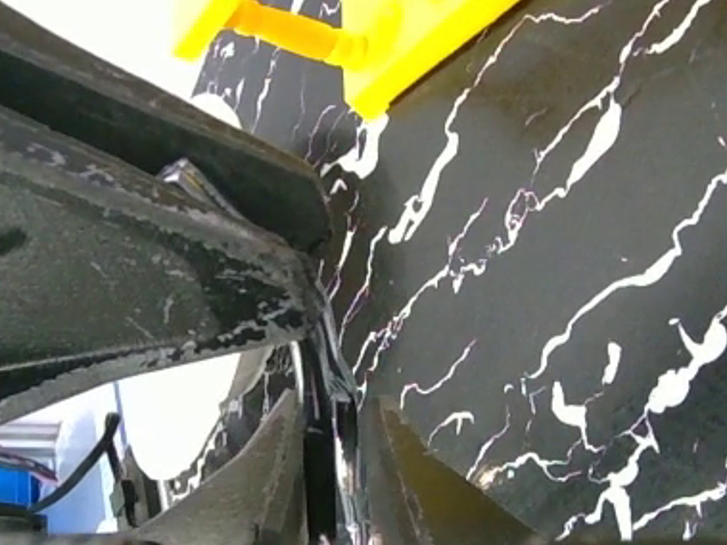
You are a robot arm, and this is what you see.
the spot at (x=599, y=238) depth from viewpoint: 9 in
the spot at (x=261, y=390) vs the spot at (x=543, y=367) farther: the spot at (x=261, y=390)
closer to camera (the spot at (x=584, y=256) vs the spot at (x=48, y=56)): the spot at (x=48, y=56)
